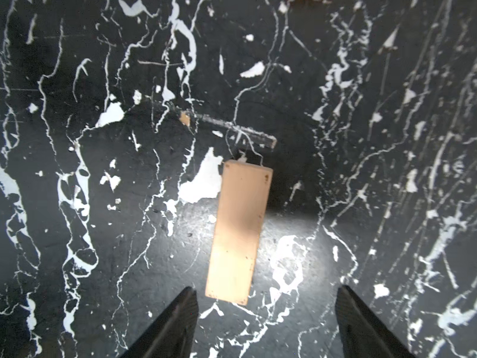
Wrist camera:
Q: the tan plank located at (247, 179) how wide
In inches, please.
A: 1.1 in wide.
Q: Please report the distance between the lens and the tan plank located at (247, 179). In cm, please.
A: Approximately 12.0 cm.
